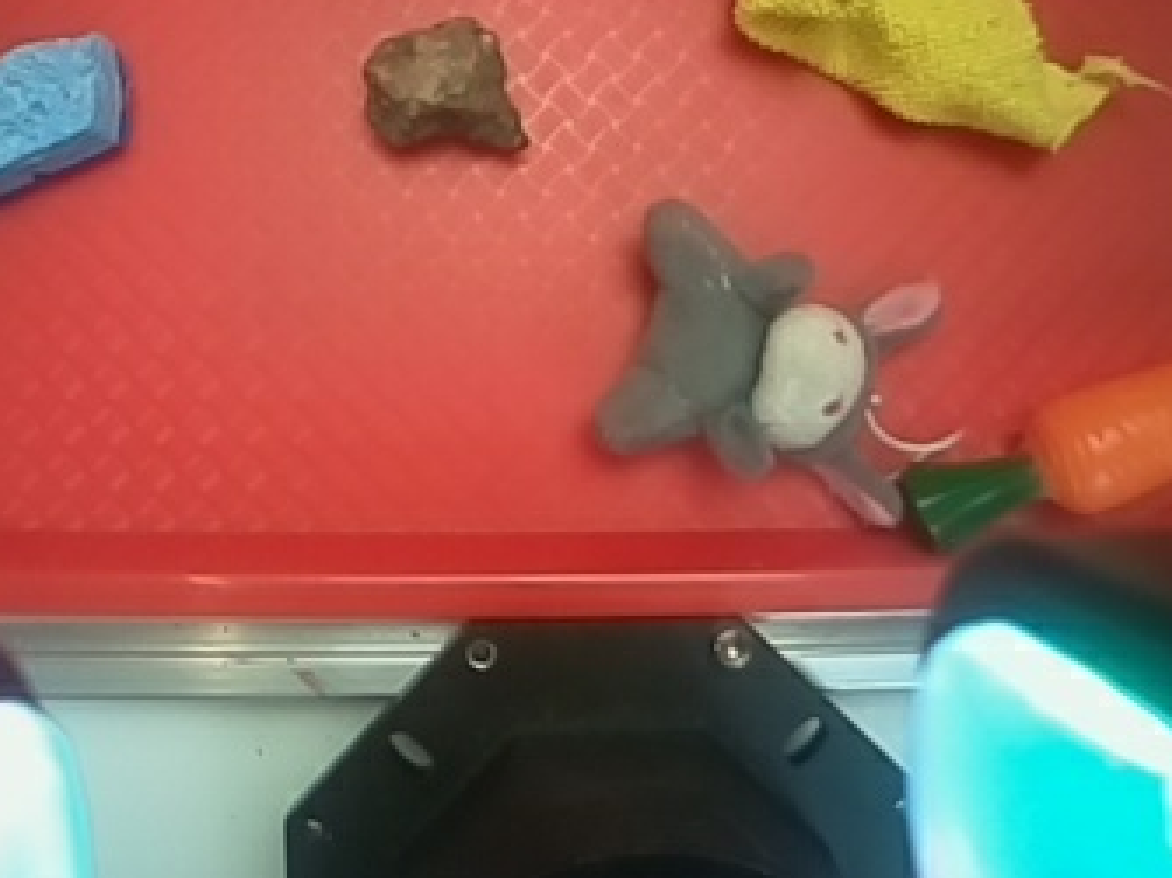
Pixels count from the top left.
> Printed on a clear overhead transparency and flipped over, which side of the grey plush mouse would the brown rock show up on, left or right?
right
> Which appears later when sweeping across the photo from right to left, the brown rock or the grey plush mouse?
the brown rock
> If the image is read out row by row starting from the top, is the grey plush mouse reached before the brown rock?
no
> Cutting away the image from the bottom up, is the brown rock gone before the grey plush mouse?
no
